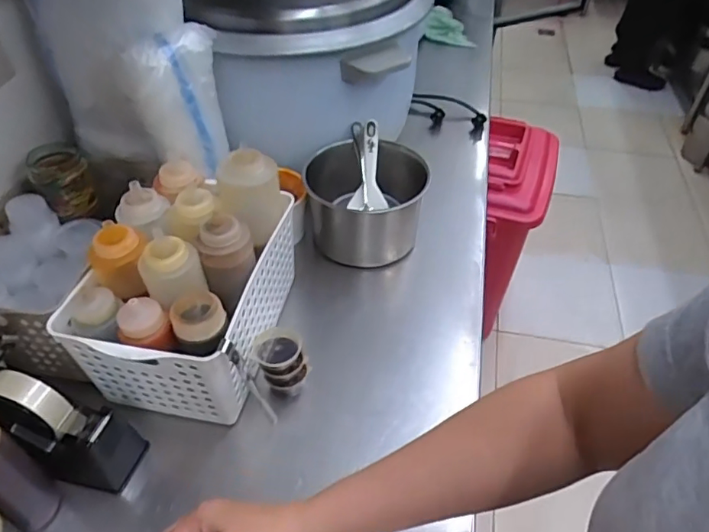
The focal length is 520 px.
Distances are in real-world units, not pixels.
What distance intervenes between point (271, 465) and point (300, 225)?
343 mm

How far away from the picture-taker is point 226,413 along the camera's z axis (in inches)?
22.22

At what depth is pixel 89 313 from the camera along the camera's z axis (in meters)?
0.51

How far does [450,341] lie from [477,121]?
55.4 centimetres

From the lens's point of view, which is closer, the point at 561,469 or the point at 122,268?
the point at 561,469

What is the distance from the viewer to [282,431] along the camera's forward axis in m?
0.58

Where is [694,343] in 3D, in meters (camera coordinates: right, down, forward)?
(0.181, 0.041, 0.280)

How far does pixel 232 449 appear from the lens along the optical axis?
1.887 feet

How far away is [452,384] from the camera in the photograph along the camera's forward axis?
0.62 m

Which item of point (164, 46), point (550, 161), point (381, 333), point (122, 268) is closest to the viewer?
point (122, 268)

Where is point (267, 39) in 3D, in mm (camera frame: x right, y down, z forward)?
(-114, -296, 685)

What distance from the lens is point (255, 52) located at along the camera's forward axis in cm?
68.3

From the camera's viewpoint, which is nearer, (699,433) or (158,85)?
(699,433)

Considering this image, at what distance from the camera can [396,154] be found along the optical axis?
81.3 cm

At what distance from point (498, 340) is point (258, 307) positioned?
4.361 ft

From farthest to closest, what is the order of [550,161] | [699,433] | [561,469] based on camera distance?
[550,161] > [561,469] > [699,433]

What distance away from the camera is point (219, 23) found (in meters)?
0.69

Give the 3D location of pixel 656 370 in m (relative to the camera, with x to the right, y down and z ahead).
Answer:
(0.173, 0.060, 0.300)

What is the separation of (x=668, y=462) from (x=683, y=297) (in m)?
2.30

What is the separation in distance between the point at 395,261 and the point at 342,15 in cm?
35.4

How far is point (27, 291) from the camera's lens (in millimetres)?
592

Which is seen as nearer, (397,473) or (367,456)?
(397,473)

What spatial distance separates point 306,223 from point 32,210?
35.2 cm
